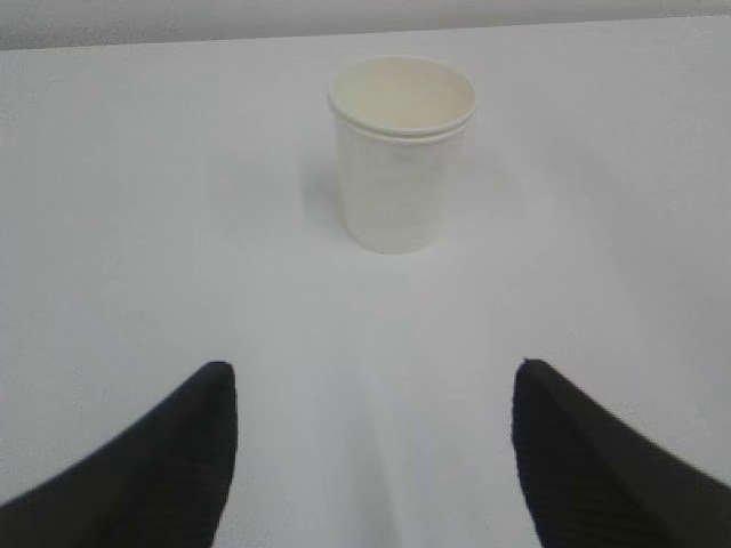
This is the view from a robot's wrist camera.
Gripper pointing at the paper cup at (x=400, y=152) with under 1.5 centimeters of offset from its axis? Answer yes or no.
no
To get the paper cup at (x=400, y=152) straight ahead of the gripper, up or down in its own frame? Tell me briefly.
Go up.
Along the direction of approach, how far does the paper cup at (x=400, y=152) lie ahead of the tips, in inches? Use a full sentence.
For the fingertips to be even with the paper cup at (x=400, y=152), the arm must advance 5.9 inches.
